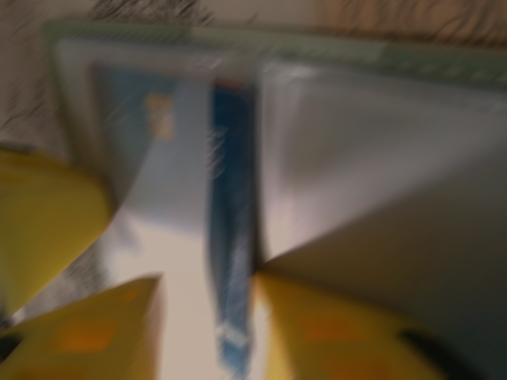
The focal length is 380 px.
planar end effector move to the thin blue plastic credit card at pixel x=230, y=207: right: 6 mm and up: 22 mm
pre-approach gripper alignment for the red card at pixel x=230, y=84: right: 5 mm and up: 51 mm
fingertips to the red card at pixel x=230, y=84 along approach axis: 7 mm
